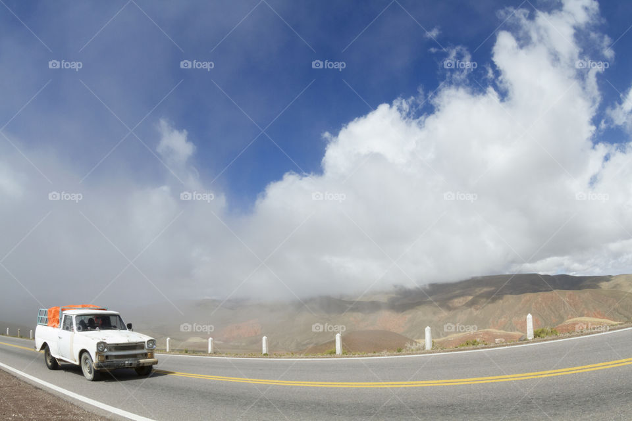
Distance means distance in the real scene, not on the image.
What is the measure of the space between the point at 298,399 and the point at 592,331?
1254cm

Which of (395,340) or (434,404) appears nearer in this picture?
(434,404)

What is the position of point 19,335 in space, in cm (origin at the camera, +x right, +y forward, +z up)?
(-3544, 4531, -1491)

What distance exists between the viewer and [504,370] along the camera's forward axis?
859 cm

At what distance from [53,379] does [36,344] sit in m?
4.28

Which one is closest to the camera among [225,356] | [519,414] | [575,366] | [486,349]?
[519,414]

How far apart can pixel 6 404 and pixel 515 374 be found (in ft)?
33.8

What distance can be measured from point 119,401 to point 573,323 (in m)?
53.1

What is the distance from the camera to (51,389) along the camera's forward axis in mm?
9625

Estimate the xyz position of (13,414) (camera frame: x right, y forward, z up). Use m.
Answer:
(-5.27, 6.61, -3.56)

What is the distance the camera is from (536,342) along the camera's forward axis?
13.6m

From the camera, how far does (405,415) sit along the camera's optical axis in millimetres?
5871

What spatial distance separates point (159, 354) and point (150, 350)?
9433mm

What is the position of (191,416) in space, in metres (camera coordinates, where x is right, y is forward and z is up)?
(-2.19, 6.70, -3.65)

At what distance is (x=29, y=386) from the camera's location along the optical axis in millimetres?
9766

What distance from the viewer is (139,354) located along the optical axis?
1104cm

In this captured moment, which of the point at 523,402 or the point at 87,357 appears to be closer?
the point at 523,402

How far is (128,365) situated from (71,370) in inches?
156

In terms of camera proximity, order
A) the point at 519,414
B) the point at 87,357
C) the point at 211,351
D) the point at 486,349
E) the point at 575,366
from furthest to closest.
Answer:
the point at 211,351
the point at 486,349
the point at 87,357
the point at 575,366
the point at 519,414

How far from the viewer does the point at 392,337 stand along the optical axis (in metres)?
69.1

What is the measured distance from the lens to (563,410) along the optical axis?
17.8 ft

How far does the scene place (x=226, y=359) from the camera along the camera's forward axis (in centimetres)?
1669

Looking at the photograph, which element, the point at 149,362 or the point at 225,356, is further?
the point at 225,356
